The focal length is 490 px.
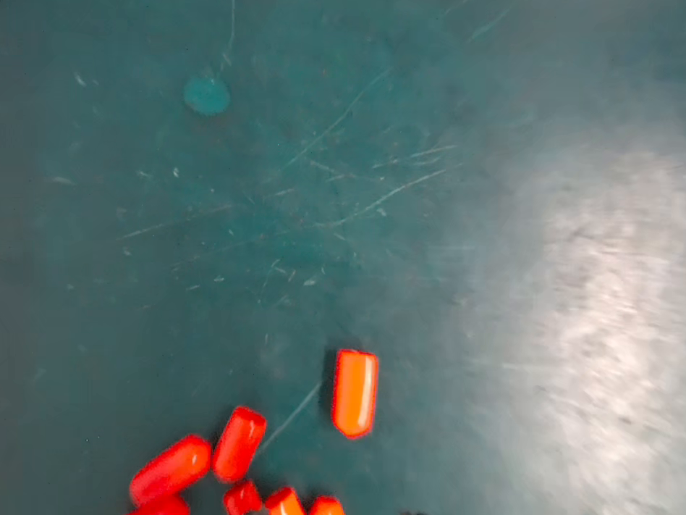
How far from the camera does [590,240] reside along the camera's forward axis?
0.515 ft

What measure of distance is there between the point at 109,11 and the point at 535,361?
175 millimetres

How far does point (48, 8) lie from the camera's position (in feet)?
0.53

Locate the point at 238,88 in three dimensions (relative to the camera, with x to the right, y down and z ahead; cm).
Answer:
(-3.4, -5.1, 16.0)

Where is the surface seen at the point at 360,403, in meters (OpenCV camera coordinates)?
(0.005, 0.042, 0.147)

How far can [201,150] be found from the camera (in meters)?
0.16

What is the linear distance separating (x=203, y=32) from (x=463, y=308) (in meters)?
0.12

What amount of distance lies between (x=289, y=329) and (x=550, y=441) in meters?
0.09

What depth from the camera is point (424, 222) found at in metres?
0.16

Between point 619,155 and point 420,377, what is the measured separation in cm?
9.3

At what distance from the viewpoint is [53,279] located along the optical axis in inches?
6.16

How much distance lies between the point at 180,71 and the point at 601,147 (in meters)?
0.14

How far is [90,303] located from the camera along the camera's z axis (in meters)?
0.16

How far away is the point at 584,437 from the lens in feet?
0.50

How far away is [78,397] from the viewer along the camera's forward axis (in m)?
0.15

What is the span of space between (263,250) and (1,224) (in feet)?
0.28

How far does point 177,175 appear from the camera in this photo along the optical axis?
15.8 cm

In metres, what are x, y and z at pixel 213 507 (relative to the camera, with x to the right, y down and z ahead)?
(-0.041, 0.074, 0.152)
